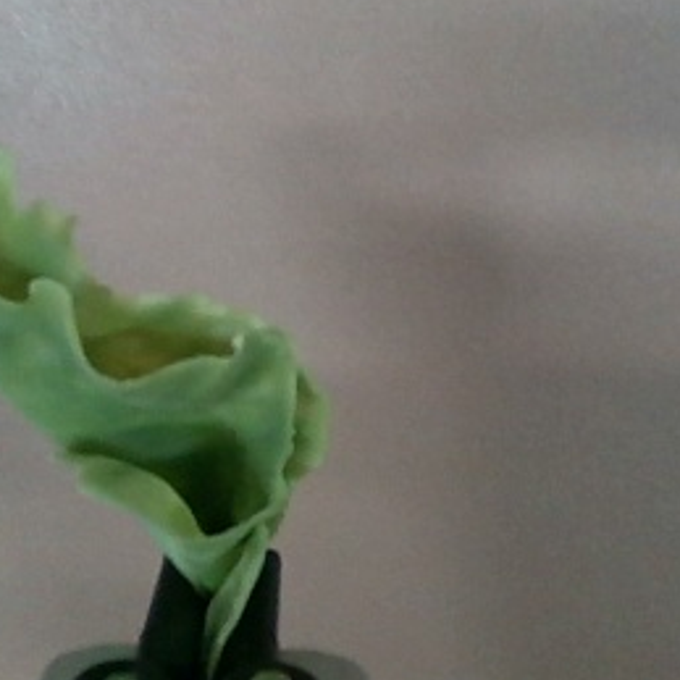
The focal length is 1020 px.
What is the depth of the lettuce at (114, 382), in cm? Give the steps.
Actual size ≈ 2.7 cm
Edges: (47, 435), (215, 304)
Size in the image = √((215 - 47)² + (435 - 304)²) = 213 px
Distance from the camera = focal length · actual size / size in the image = 1020 · 2.7 / 213 = 12.9 cm
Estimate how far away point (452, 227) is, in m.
0.238
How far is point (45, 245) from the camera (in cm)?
13.1
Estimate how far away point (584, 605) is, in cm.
25.6
